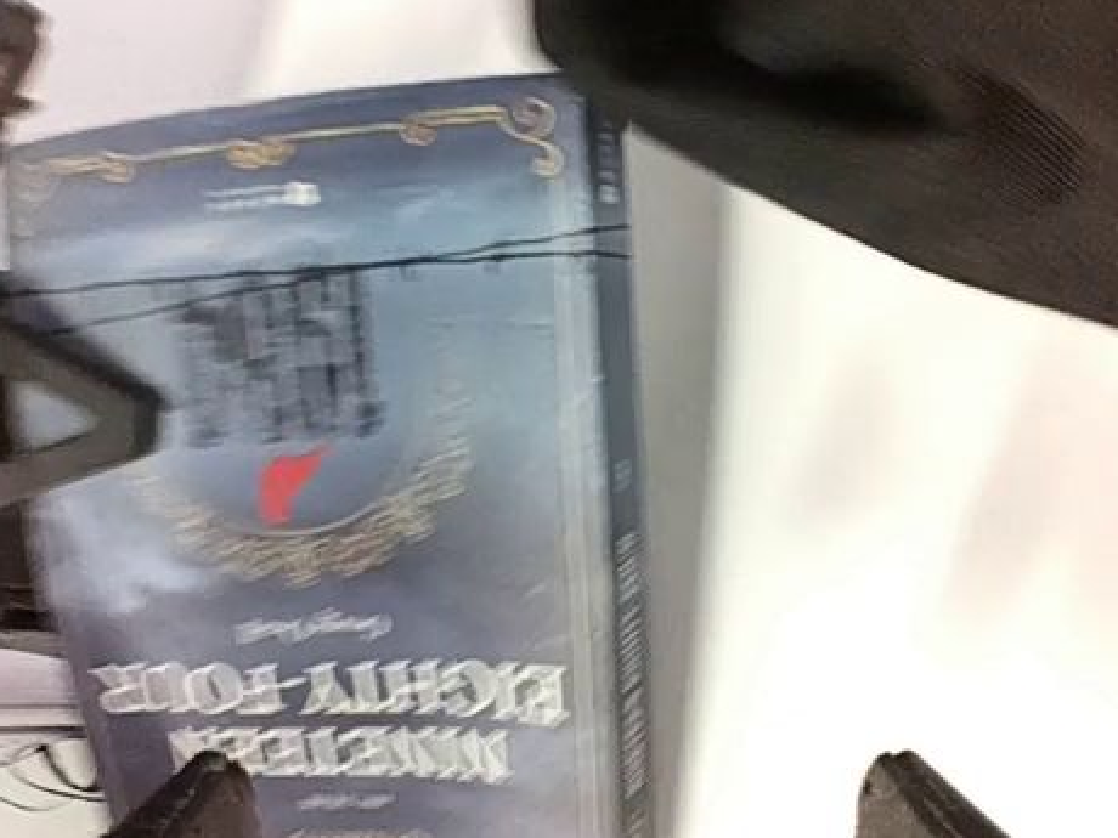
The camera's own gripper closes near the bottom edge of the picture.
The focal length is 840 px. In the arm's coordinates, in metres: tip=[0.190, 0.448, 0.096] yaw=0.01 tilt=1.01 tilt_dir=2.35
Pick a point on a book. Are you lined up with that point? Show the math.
Book: at (363, 579)
Spot straight below the gripper: (932, 680)
Gap right in the image ≈ -0.099 m
Gap up in the image ≈ 0.023 m
Image right, in the arm's axes = (cos(yaw), sin(yaw)) = (cos(0.01), sin(0.01)) = (1.000, 0.010)
Image up, in the arm's axes = (-sin(yaw), cos(yaw)) = (-0.010, 1.000)
Move = gap right · image right + gap up · image up = -0.099 · (1.000, 0.010) + 0.023 · (-0.010, 1.000) = (-0.099, 0.022) m
New position = tip + move = (0.190, 0.448) + (-0.099, 0.022) = (0.091, 0.470) m
Distance to move = √((-0.099)² + 0.022²) = 0.101 m
Lined up (within 0.02 m)? 0.101 ≥ 0.02, so no
